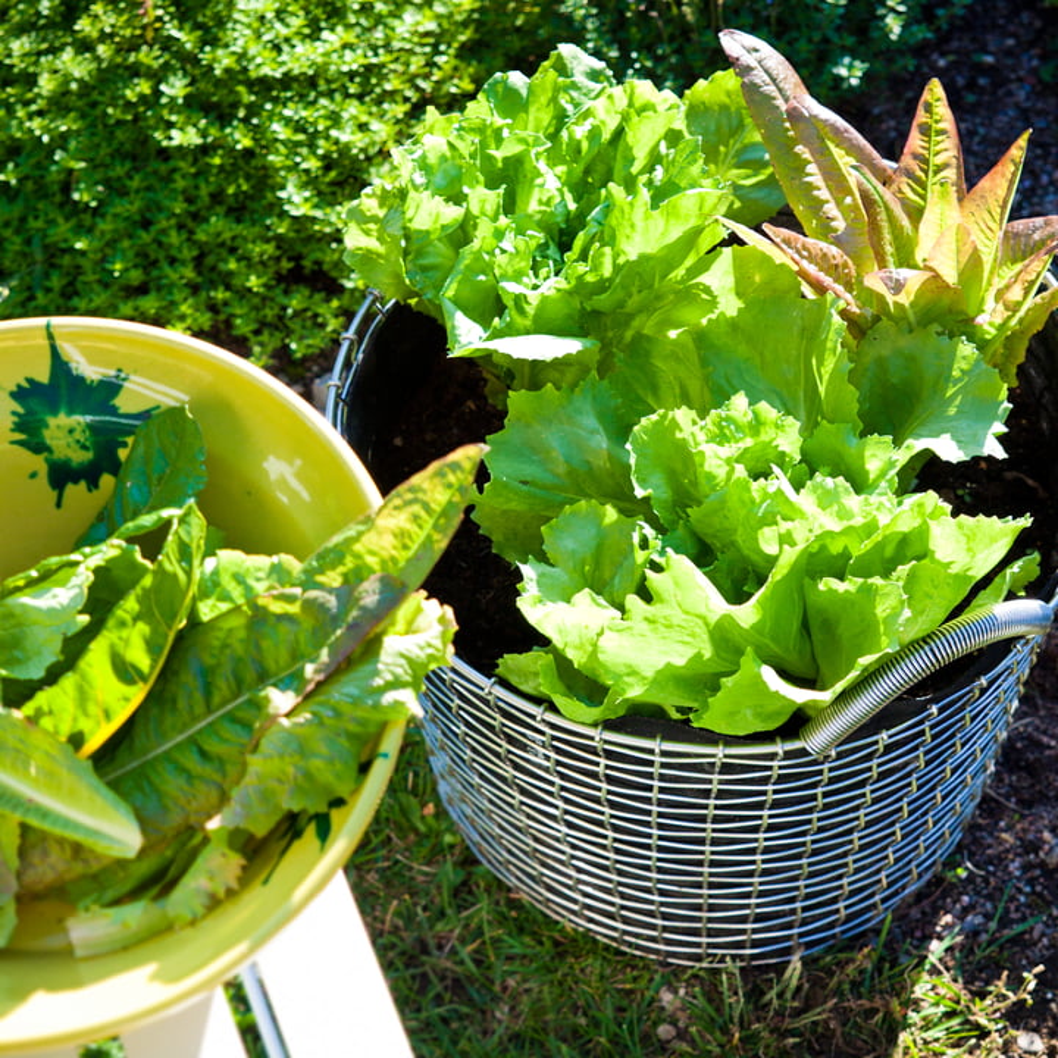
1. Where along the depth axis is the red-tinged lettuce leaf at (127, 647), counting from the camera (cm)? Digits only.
92.7
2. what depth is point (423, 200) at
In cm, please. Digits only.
118.5
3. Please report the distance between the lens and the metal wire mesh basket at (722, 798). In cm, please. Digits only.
115.7
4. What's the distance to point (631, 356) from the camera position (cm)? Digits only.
119.1
